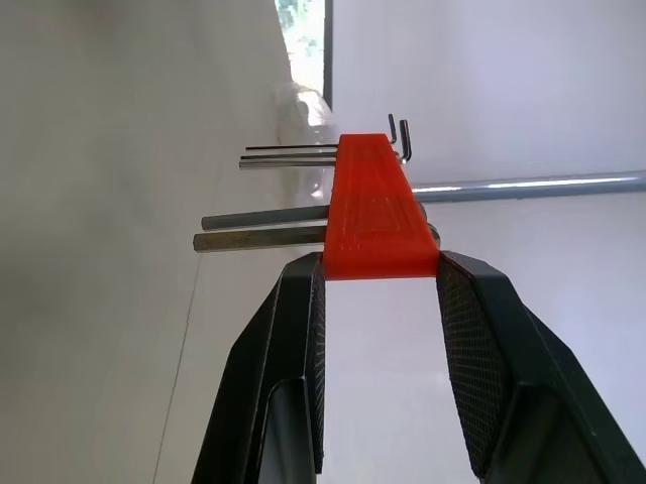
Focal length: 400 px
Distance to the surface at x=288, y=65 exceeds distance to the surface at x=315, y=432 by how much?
20.2 inches
